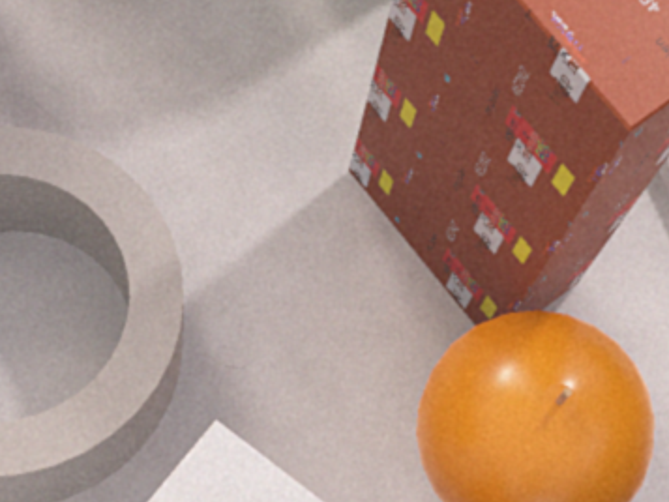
Prompt: How far off is pixel [169, 197] from whoever took this picture? In cm, please. Answer in a sentence.
Response: The image puts pixel [169, 197] at a depth of 54.6 cm.

Prompt: Does the camera see pixel [40, 448] at a greater distance than pixel [636, 208]?
Response: Nope.

Prompt: Along the viewing direction, how far away is pixel [488, 255]? In cm, please. Answer in a sentence.
Response: The range from the camera to pixel [488, 255] is 49.4 cm.

Prompt: How far away from the viewer does pixel [598, 369] sit? In cm, please. Answer in a sentence.
Response: Pixel [598, 369] has a depth from the camera of 47.1 cm.

